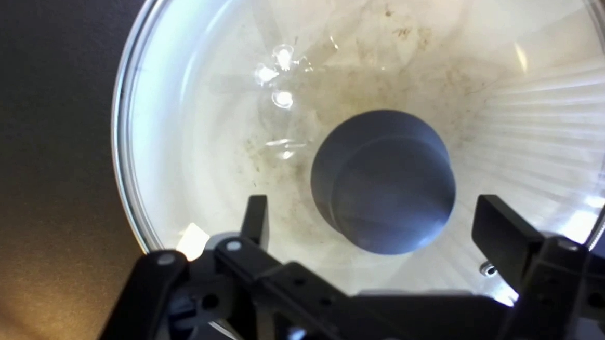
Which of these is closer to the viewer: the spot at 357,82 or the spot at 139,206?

Looks like the spot at 139,206.

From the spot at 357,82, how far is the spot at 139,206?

My estimate is 6.2 inches.

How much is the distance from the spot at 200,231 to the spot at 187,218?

0.6 inches

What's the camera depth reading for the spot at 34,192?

It's 11.1 inches away.

